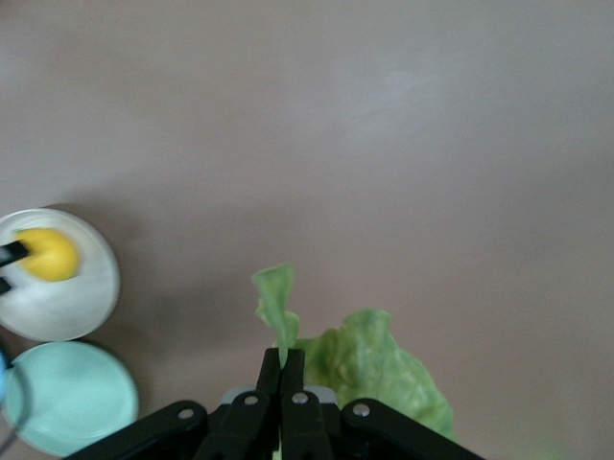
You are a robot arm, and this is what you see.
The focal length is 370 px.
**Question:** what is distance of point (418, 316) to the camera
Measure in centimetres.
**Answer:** 56.9cm

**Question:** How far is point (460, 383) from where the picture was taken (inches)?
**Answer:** 23.3in

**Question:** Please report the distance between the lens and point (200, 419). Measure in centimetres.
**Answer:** 10.7cm

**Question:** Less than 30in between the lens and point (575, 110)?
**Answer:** Yes

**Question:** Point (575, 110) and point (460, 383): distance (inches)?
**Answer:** 17.3in

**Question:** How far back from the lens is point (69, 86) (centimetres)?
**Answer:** 49.4cm

